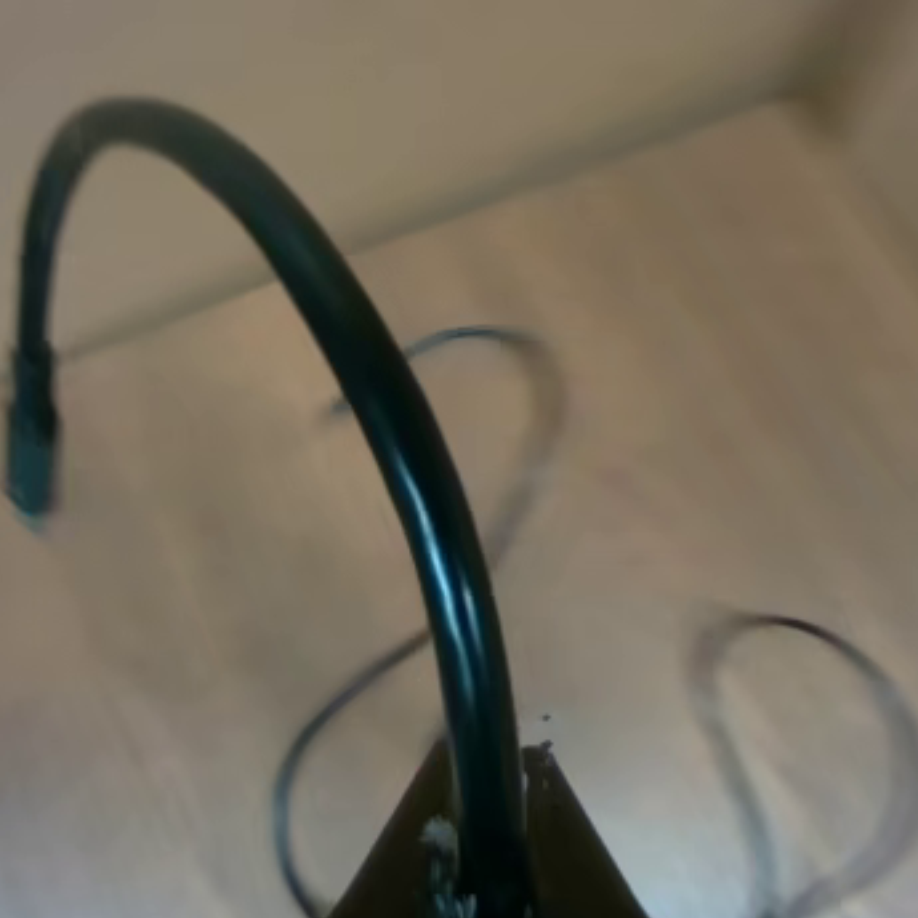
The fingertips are 14.7 inches off the table.
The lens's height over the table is 18.6 inches.
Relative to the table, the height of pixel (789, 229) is 0.0 inches.
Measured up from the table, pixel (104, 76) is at 6.7 inches.
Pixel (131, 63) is 6.8 inches above the table.
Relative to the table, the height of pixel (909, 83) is 3.9 inches.
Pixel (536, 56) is 4.2 inches above the table.
